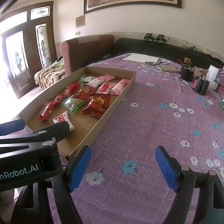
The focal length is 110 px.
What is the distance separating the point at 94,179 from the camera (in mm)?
125

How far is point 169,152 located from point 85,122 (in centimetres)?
16.7

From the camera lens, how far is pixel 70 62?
1205 mm

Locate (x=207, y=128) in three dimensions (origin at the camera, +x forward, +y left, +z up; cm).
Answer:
(17.3, -22.6, -3.5)

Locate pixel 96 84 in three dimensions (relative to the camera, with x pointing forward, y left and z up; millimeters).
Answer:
(297, 44, 79)

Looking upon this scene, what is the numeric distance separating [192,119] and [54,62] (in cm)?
306.8

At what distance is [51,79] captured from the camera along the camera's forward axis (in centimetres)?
162.7

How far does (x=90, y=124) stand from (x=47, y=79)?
81.62 inches

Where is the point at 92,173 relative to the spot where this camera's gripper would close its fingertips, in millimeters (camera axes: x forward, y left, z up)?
(6, 44, -43)

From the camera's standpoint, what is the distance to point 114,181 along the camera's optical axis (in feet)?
0.402

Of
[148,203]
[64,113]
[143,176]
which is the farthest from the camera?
[64,113]

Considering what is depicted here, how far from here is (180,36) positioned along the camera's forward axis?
40.63 inches

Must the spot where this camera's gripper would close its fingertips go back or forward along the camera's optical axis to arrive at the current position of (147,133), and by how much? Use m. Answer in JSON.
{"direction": "forward", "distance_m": 0.056}

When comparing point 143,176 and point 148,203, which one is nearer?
point 148,203

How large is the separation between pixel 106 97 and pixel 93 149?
0.398ft

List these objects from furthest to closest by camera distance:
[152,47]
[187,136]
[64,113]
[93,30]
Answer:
1. [93,30]
2. [152,47]
3. [64,113]
4. [187,136]

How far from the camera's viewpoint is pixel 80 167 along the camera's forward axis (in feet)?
0.253

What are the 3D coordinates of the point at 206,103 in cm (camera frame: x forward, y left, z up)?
(24.3, -30.6, 3.5)

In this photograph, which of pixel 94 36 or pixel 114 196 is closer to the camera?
pixel 114 196

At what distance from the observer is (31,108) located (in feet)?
0.734

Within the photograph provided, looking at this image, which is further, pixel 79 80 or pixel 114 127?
pixel 79 80

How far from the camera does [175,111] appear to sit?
222 mm

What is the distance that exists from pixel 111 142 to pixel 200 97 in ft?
1.071

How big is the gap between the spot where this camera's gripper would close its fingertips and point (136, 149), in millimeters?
45

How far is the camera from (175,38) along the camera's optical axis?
1112 mm

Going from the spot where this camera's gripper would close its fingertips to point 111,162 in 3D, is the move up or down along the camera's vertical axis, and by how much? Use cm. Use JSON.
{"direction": "down", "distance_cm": 3.0}

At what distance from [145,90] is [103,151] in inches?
8.27
